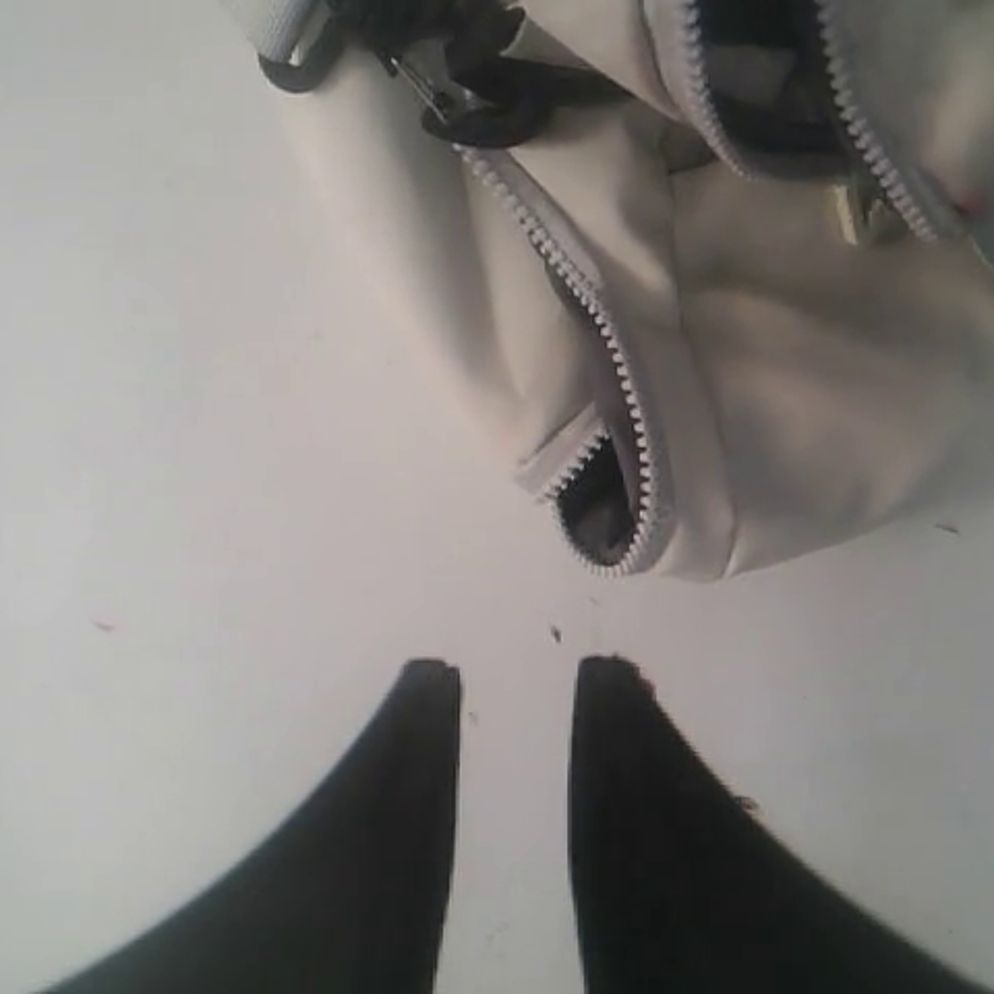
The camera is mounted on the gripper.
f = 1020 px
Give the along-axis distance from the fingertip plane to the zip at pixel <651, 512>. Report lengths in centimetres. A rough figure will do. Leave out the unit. 11
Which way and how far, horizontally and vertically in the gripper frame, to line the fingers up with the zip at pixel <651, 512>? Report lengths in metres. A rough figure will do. 0.03 to the right / 0.02 down
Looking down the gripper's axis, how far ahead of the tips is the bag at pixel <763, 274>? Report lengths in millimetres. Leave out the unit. 162
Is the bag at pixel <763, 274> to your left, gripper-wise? no
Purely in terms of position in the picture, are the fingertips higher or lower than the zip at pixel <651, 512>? lower
